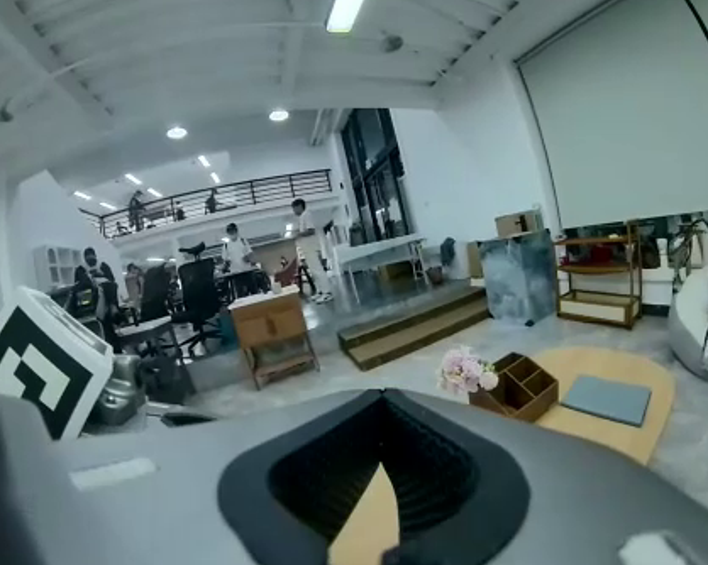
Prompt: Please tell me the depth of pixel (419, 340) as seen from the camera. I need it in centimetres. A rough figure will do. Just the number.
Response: 213

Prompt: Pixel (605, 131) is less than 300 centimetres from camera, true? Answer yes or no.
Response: yes

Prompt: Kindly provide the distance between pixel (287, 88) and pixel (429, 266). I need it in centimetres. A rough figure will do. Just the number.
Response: 281

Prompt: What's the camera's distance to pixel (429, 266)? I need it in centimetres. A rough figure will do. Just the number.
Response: 353

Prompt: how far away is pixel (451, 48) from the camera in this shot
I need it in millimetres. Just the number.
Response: 1881

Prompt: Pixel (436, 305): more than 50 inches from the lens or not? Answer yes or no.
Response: yes

